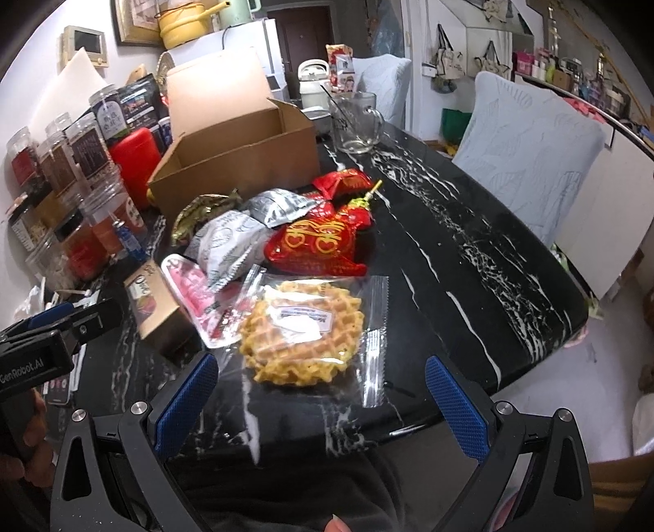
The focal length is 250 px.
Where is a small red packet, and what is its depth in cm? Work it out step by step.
Pixel: (332, 185)
Edge pixels: (317, 189), (369, 177)
Span in the image = √((369 - 317)² + (189 - 177)²) = 53 px
Actual span ≈ 6.9 cm
Depth = focal length · actual span / span in the image = 250 · 6.9 / 53 = 32.5 cm
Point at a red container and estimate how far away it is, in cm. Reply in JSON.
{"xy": [137, 156], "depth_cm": 32.4}
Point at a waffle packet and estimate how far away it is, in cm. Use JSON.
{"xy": [305, 331], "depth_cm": 16.4}
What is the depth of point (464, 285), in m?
0.209
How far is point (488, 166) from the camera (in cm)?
54.8
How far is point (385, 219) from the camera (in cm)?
28.2
